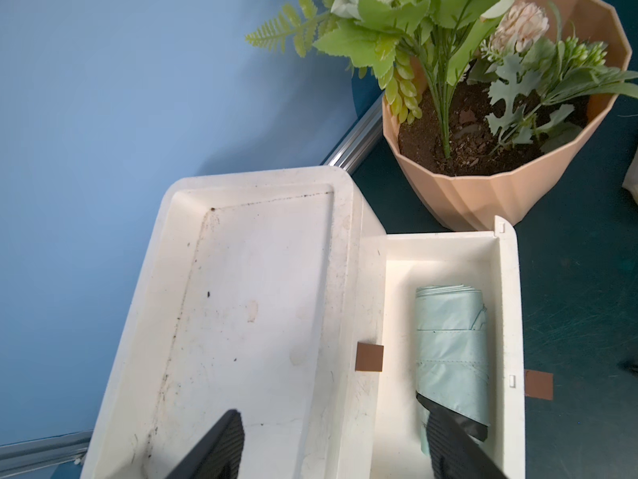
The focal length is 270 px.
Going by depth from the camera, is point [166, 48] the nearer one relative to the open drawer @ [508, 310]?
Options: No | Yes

No

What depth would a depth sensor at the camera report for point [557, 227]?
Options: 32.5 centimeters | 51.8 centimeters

32.5 centimeters

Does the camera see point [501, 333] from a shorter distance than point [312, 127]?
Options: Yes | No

Yes

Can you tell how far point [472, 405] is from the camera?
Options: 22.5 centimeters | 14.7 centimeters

22.5 centimeters

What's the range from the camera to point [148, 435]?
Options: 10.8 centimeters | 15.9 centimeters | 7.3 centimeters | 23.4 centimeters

23.4 centimeters

